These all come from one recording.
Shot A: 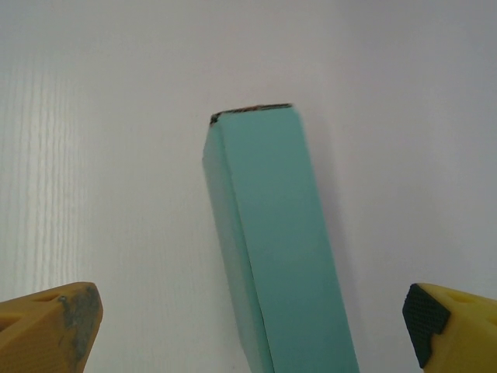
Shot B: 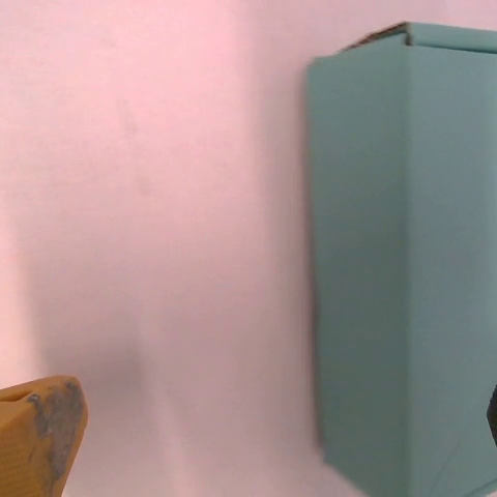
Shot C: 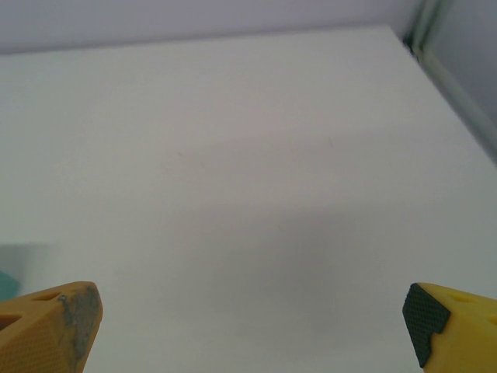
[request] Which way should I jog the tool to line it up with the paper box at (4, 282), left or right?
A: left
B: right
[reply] A
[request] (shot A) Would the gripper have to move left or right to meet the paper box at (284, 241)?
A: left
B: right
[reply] B
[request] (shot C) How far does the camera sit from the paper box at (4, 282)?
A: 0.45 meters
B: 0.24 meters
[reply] B
